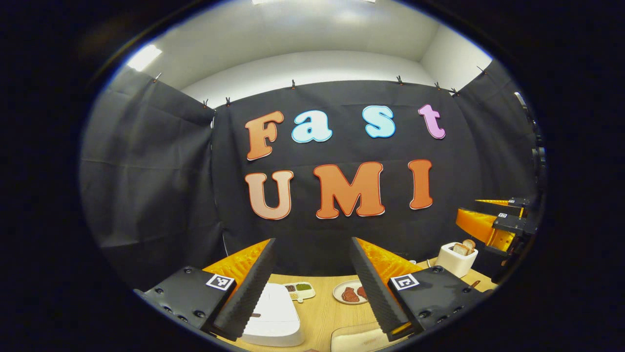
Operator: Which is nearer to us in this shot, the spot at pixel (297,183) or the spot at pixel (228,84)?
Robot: spot at pixel (297,183)
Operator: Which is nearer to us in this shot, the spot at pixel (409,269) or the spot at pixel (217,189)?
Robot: spot at pixel (409,269)
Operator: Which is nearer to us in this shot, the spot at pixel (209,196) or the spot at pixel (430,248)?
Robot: spot at pixel (430,248)
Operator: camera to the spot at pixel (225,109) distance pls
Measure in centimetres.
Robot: 102.4
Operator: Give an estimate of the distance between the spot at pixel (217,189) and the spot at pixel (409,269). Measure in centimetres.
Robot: 117.8
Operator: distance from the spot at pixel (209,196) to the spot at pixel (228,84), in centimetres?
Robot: 135.7
